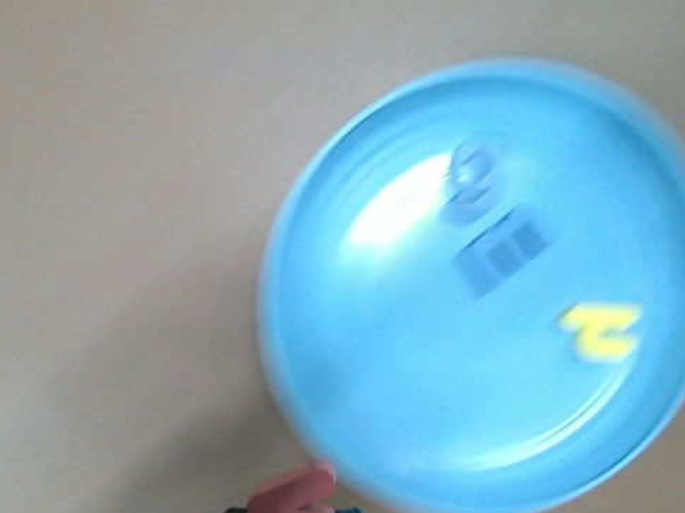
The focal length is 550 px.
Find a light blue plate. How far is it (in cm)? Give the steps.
Pixel: (491, 288)
Edges: (336, 136), (646, 446)
Size in the image = sqrt((646 - 336)**2 + (446 - 136)**2) = 438 px
Actual size ~ 19.2 cm
Distance = focal length * actual size / size in the image = 550 * 19.2 / 438 = 24.1 cm
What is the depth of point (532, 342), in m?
0.255
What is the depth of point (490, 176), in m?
0.238
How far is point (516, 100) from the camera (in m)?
0.228
